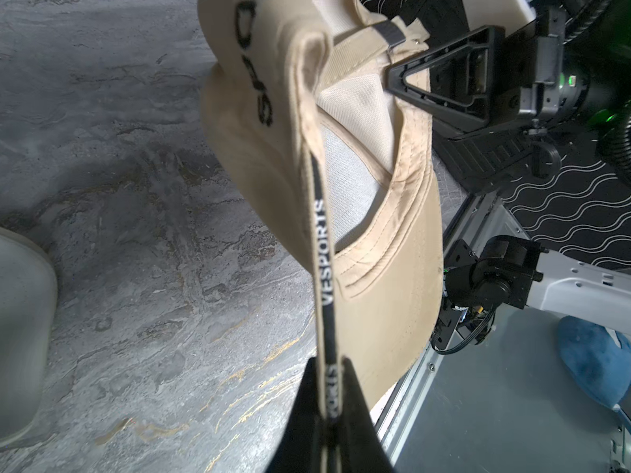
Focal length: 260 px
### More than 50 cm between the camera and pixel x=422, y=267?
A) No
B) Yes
A

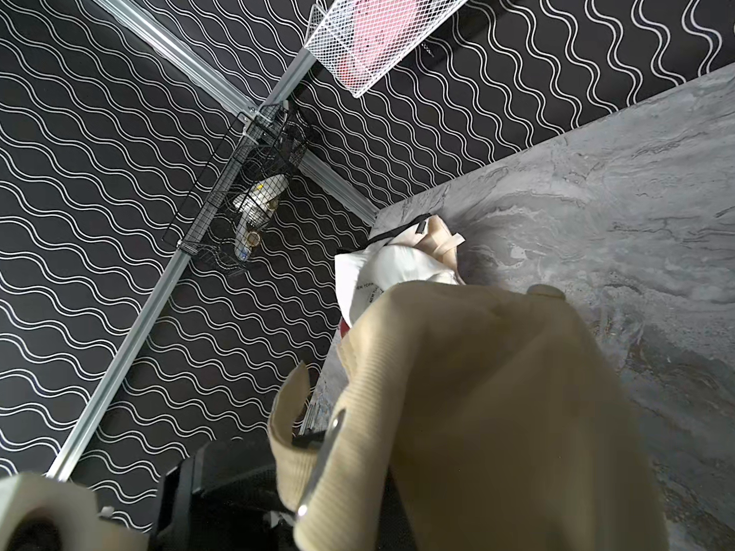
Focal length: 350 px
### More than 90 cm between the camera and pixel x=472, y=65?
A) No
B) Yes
A

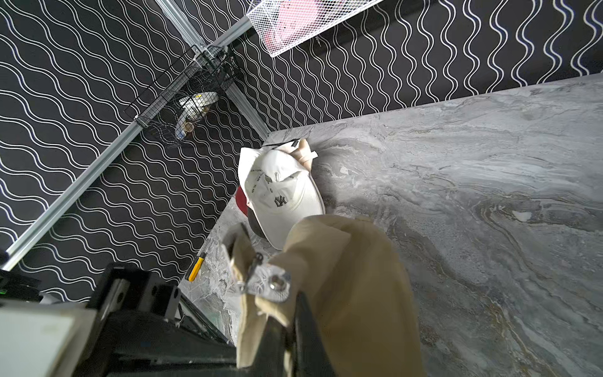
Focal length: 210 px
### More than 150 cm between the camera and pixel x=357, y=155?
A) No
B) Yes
A

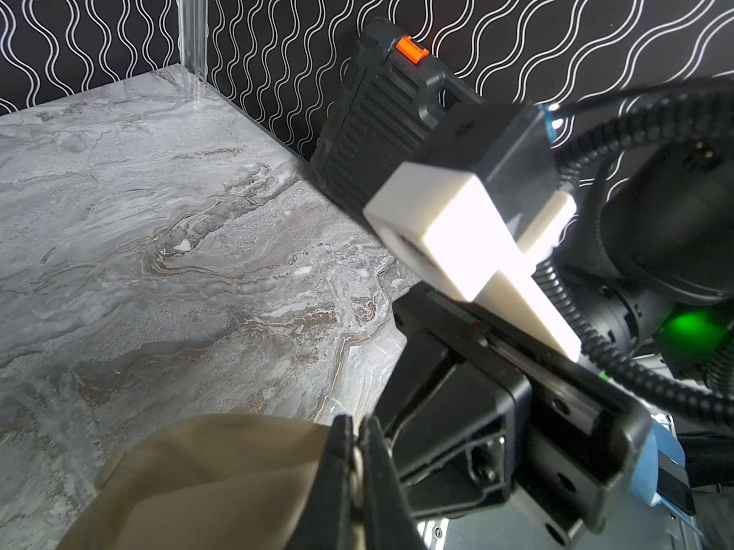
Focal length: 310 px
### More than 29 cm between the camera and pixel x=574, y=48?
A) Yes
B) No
A

